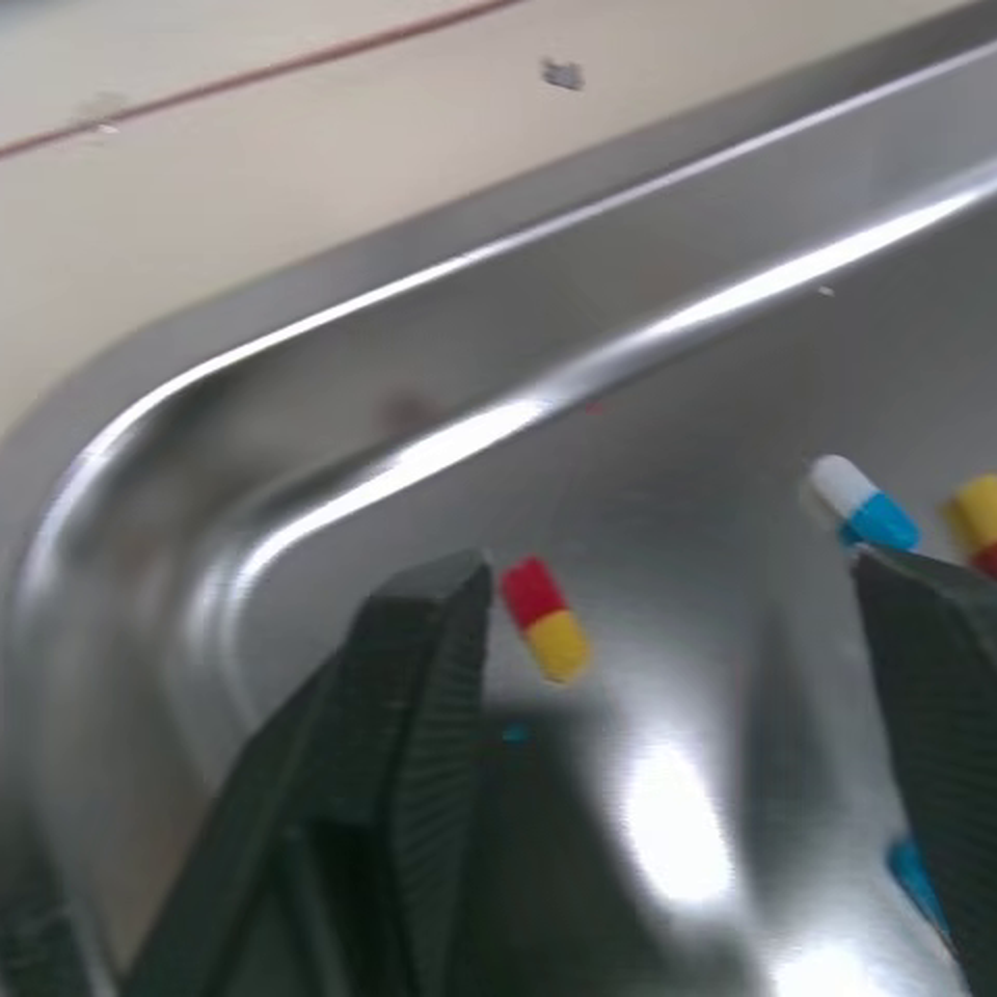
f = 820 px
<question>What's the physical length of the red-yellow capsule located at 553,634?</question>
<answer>0.019 m</answer>
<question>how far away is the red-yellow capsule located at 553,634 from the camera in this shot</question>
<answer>0.120 m</answer>
